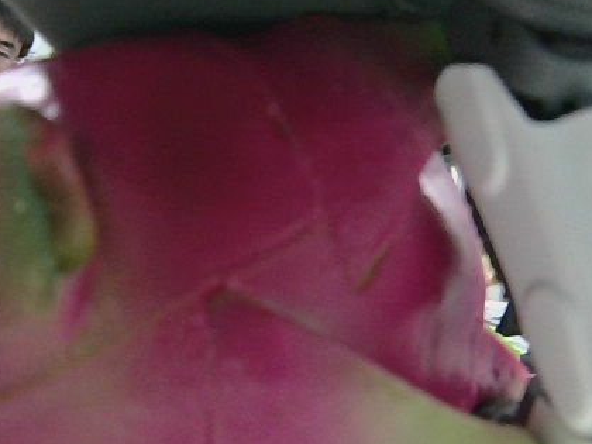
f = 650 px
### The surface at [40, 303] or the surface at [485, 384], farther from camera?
The surface at [485, 384].

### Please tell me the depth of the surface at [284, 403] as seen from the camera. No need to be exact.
91 millimeters.

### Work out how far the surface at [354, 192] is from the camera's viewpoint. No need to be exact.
95 millimeters.

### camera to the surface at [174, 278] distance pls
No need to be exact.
89 millimeters.

